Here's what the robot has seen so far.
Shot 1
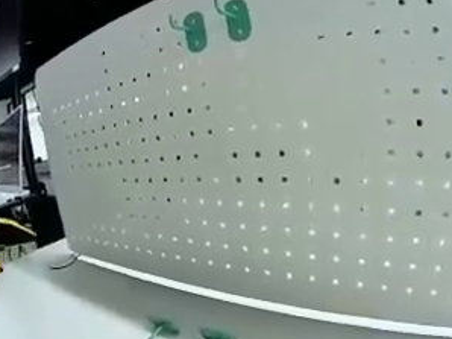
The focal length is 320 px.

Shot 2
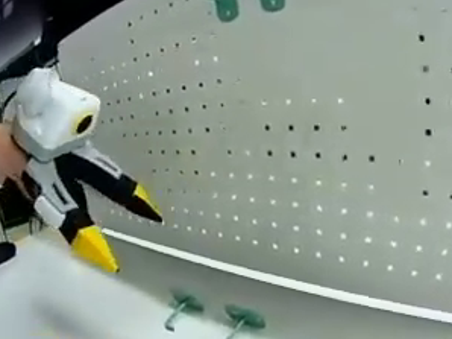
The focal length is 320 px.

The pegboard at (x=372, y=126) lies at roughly 256 mm from the camera.
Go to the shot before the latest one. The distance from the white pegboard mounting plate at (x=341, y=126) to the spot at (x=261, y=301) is 216 mm.
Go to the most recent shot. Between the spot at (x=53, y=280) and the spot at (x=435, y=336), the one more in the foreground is the spot at (x=435, y=336).
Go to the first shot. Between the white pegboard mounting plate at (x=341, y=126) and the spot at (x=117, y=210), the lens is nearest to the white pegboard mounting plate at (x=341, y=126).
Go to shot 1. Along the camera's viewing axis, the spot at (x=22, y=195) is 732 mm out.
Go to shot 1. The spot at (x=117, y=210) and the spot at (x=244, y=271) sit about 214 mm from each other.
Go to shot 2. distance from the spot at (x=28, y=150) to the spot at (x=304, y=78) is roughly 267 mm
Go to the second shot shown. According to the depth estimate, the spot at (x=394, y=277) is 270 mm from the camera.
